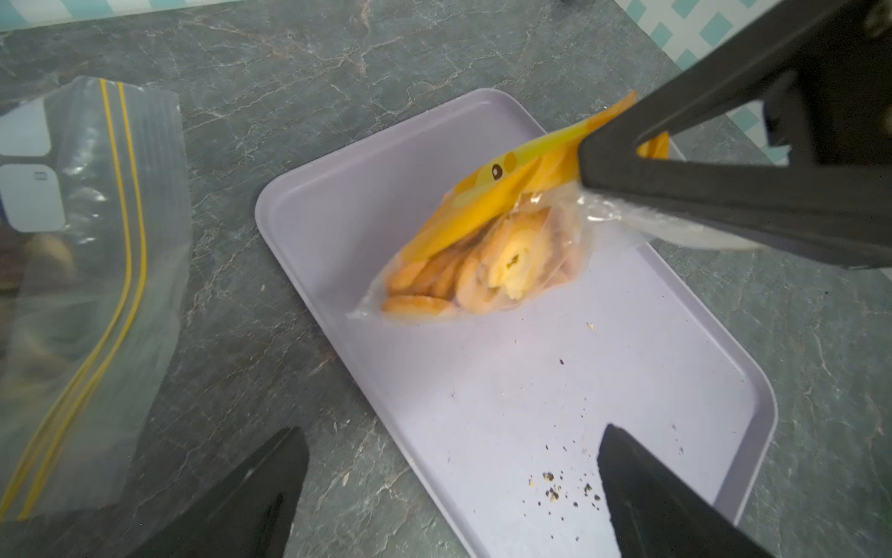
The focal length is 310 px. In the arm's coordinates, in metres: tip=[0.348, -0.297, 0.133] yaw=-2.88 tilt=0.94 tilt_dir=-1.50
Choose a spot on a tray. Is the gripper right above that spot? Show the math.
Tray: pixel (482, 388)
Going straight down, the gripper lands at: (405, 437)
Error right in the picture ≈ 0.052 m
Error up in the picture ≈ 0.028 m
Picture right, in the arm's axes = (cos(yaw), sin(yaw)) = (cos(-2.88), sin(-2.88)) = (-0.966, -0.259)
Picture up, in the arm's axes = (-sin(yaw), cos(yaw)) = (0.259, -0.966)
Move = error right · picture right + error up · picture up = 0.052 · (-0.966, -0.259) + 0.028 · (0.259, -0.966) = (-0.043, -0.041) m
New position = tip + move = (0.348, -0.297) + (-0.043, -0.041) = (0.305, -0.338) m
Distance to move = √((-0.043)² + (-0.041)²) = 0.059 m
Lined up (within 0.02 m)? 0.059 ≥ 0.02, so no
